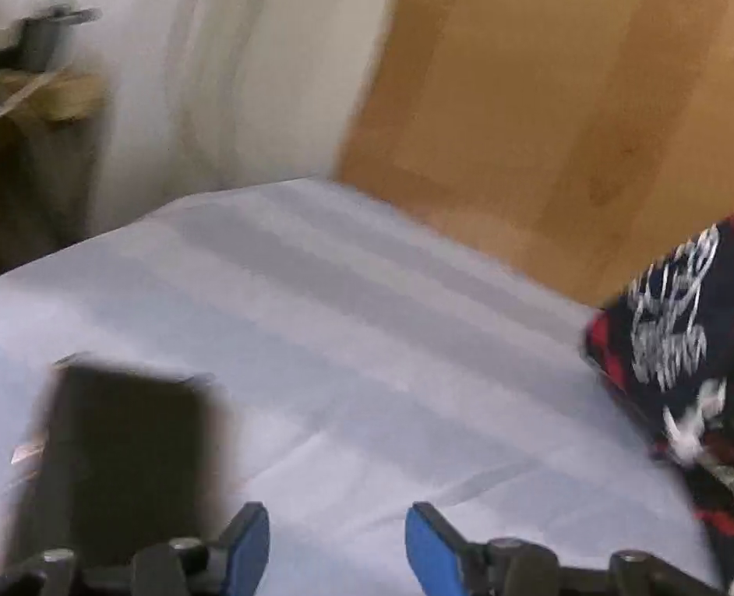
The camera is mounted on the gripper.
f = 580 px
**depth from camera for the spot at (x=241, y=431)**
9.6 inches

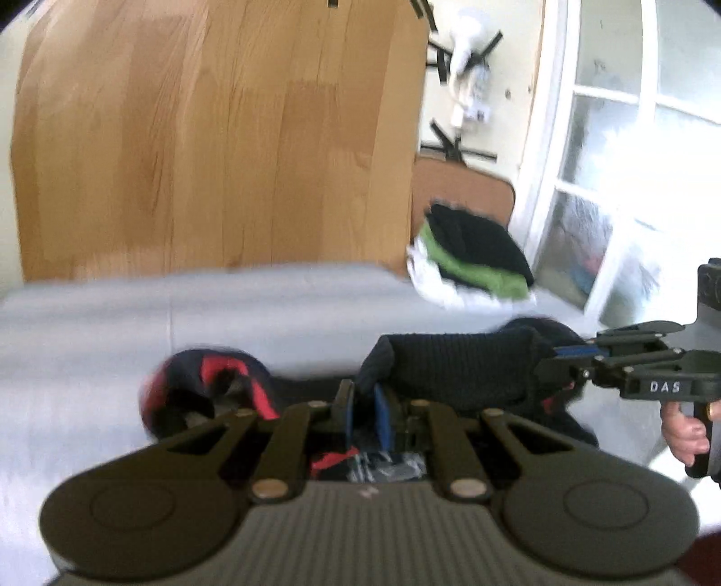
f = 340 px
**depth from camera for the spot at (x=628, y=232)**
21.3 inches

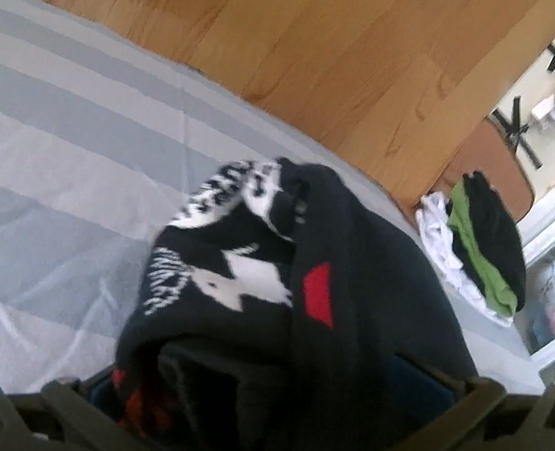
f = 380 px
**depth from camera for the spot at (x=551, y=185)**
28.3 inches

